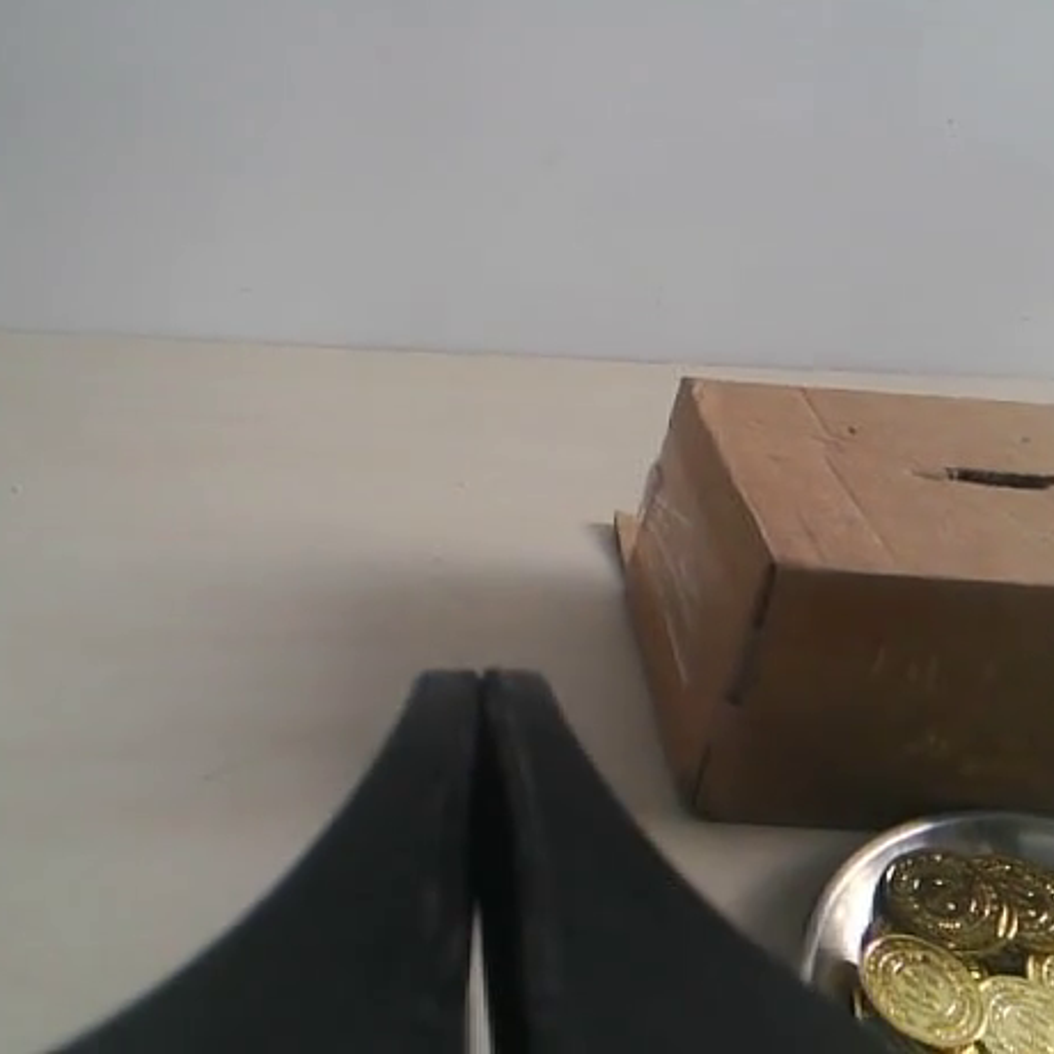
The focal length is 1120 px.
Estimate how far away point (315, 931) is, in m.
0.070
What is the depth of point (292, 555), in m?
0.490
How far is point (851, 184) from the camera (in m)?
0.669
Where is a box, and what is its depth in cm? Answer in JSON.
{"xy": [913, 606], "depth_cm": 33.6}
